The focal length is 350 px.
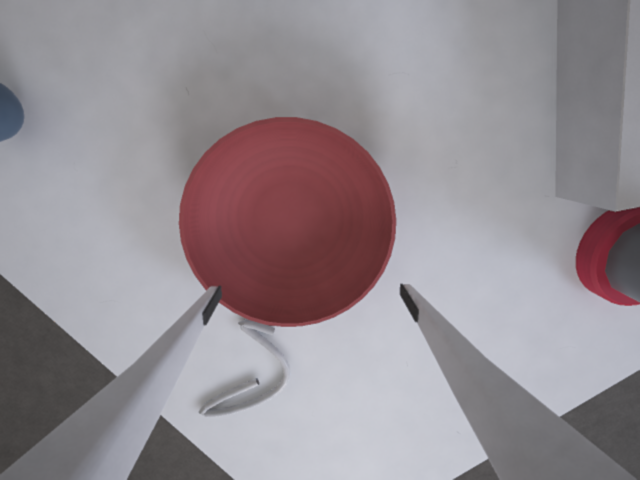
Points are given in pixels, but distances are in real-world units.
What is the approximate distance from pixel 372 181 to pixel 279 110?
0.088 meters

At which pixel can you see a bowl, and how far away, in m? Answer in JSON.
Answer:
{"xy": [287, 221], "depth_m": 0.286}

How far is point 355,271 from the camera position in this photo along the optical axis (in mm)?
283

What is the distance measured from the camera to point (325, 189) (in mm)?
280

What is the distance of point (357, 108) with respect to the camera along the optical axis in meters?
0.268

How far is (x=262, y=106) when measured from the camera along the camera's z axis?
0.865 ft

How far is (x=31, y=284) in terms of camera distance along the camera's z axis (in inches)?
11.57

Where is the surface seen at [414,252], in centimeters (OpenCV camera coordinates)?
(8.1, 1.1, 30.3)

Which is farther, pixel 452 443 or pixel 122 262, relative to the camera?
pixel 452 443

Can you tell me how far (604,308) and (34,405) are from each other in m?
1.481

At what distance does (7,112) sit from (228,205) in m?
0.151

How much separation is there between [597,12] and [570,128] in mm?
74

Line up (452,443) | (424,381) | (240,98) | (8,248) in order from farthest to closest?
(452,443)
(424,381)
(8,248)
(240,98)

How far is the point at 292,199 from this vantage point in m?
0.281

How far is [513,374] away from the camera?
34.5cm

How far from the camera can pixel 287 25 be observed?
0.249 meters

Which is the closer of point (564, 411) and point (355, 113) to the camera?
point (355, 113)

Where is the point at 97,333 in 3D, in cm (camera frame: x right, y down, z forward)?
(-19.5, 8.2, 31.0)
